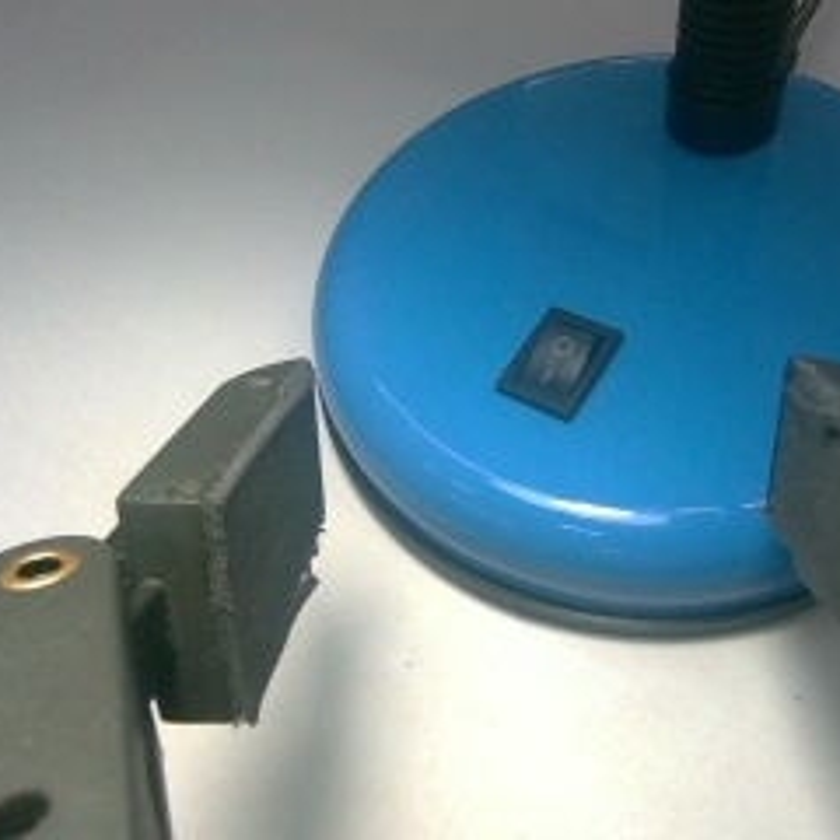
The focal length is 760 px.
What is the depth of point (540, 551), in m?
0.126
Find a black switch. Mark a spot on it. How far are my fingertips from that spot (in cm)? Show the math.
Where the fingertips would meet: at (551, 478), depth ≈ 11.2 cm
Black switch: at (558, 365), depth ≈ 13.6 cm
Forward = object depth − fingertip depth = 13.6 − 11.2 = 2.4 cm
Right of the fingertips ≈ 0.3 cm
Down from the fingertips ≈ -1.8 cm
Straight-line distance = √(forward² + right² + down²) = √(2.4² + 0.3² + (-1.8)²) = 3.0 cm
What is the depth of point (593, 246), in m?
0.151
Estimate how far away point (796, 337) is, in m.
0.135
